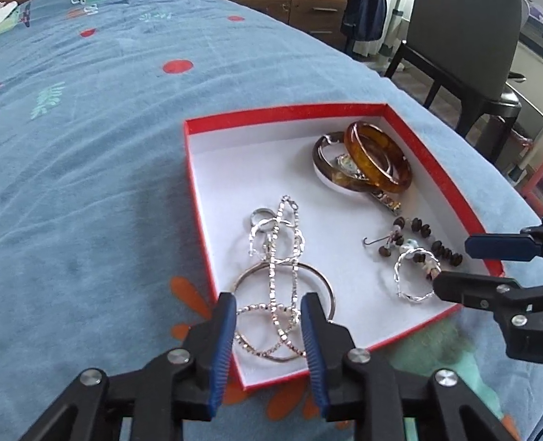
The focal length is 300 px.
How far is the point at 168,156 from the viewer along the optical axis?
25.1cm

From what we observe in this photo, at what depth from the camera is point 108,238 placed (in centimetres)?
19.4

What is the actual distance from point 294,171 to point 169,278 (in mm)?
139

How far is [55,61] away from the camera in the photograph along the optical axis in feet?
1.282

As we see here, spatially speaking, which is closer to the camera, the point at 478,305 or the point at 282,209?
the point at 478,305

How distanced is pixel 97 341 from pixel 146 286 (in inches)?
2.00

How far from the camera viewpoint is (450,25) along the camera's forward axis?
25.17 inches

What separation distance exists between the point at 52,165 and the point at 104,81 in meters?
0.178

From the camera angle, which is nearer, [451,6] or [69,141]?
[69,141]

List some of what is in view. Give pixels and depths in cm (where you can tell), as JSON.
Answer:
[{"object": "silver chain", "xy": [279, 280]}, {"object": "red box", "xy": [437, 171], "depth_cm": 22.9}, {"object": "blue bedspread", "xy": [33, 197], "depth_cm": 20.6}]

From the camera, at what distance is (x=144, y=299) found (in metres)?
0.172

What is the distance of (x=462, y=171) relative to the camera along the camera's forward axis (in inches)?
11.14

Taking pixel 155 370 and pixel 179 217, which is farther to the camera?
pixel 179 217

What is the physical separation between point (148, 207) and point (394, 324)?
7.89 inches

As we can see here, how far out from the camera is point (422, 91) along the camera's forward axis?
1524mm

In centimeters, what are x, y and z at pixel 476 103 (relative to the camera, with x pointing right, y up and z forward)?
(63.5, 36.3, 69.7)

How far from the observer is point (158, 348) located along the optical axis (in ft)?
0.509

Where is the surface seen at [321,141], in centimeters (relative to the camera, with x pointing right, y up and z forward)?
(4.6, 7.2, 26.2)
